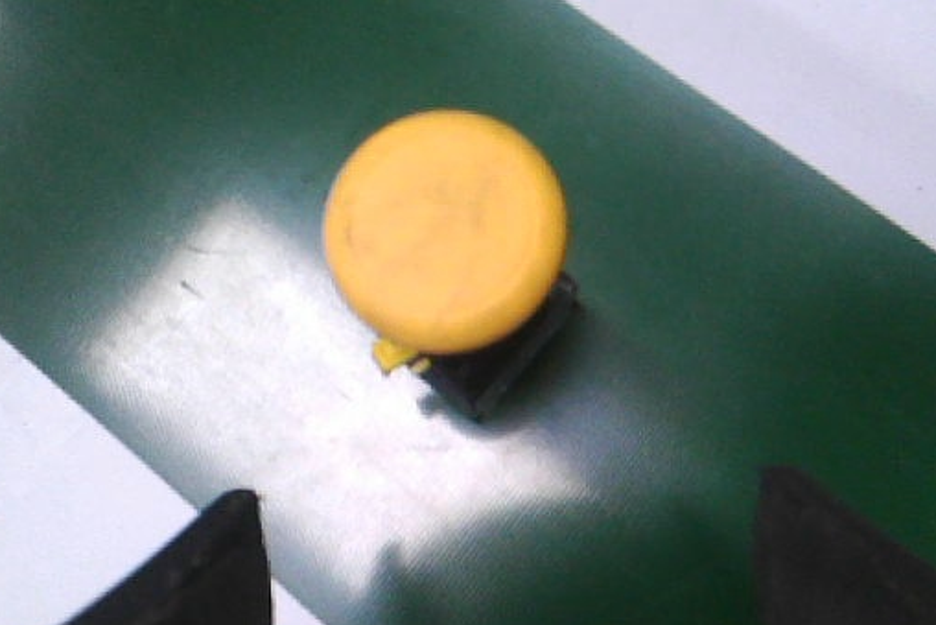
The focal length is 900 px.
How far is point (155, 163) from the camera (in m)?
0.225
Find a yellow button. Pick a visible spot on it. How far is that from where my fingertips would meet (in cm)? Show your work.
Where the fingertips would meet: at (524, 550), depth ≈ 11.7 cm
Yellow button: at (446, 216), depth ≈ 13.3 cm
Forward = object depth - fingertip depth = 13.3 - 11.7 = 1.6 cm
Right of the fingertips ≈ -1.1 cm
Down from the fingertips ≈ -4.4 cm
Distance = √(forward² + right² + down²) = √(1.6² + (-1.1)² + (-4.4)²) = 4.8 cm
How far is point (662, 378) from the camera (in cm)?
20.5
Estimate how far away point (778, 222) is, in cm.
21.1
